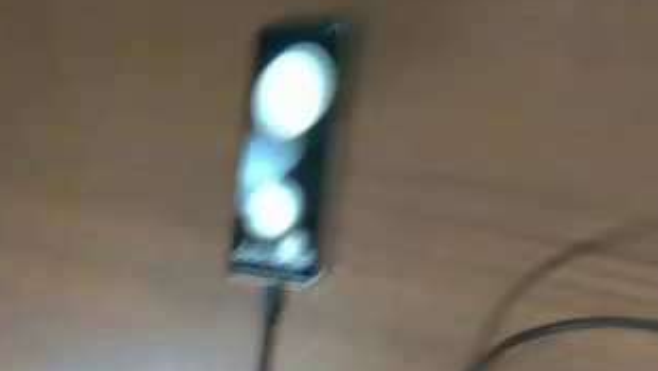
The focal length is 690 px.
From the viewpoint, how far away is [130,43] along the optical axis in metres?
0.548

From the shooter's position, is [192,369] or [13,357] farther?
[13,357]

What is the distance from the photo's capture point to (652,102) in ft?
1.080

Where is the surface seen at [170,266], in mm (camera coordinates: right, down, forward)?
(-109, 56, 488)

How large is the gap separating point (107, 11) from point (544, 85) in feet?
1.214

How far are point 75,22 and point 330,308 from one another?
0.347 metres

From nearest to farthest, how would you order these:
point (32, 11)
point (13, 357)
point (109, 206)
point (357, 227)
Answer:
1. point (357, 227)
2. point (109, 206)
3. point (13, 357)
4. point (32, 11)

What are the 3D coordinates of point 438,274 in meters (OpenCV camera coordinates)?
(0.061, 0.049, 0.378)

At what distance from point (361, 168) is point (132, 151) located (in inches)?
7.92

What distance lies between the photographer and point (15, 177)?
60.2cm

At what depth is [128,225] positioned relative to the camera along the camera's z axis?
518 millimetres

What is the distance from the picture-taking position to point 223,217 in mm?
469

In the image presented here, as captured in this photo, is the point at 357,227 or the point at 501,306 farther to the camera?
the point at 357,227

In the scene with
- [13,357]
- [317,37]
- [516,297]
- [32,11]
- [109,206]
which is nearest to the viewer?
[516,297]

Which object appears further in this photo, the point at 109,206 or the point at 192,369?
the point at 109,206

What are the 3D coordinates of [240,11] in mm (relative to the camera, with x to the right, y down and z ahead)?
(-60, -122, 490)

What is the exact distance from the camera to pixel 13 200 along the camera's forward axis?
0.599 m

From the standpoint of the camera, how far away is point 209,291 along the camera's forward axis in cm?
46.6

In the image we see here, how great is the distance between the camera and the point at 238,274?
1.482ft

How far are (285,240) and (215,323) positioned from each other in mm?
79

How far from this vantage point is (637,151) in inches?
12.97

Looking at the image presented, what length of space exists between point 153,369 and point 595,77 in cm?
34.4
